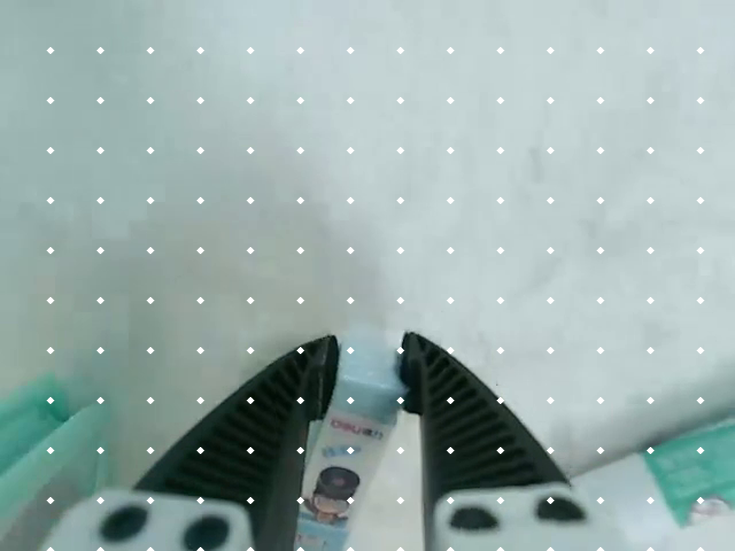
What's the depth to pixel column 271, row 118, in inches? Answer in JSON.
{"estimate_in": 5.4}

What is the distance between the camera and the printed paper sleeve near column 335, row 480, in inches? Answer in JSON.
{"estimate_in": 5.4}

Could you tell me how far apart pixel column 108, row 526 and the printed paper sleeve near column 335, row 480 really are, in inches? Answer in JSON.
{"estimate_in": 2.8}

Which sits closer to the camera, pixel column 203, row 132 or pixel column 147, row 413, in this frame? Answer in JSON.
{"estimate": "pixel column 203, row 132"}

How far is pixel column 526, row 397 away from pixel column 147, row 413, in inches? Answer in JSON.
{"estimate_in": 4.8}

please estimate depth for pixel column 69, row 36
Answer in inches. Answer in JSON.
{"estimate_in": 5.4}

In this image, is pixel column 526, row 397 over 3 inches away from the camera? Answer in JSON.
{"estimate": true}

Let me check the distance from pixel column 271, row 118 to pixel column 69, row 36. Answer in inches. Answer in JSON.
{"estimate_in": 2.3}

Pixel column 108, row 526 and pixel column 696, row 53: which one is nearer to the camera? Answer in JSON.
{"estimate": "pixel column 108, row 526"}

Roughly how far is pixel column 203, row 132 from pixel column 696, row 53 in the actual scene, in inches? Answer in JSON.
{"estimate_in": 5.0}

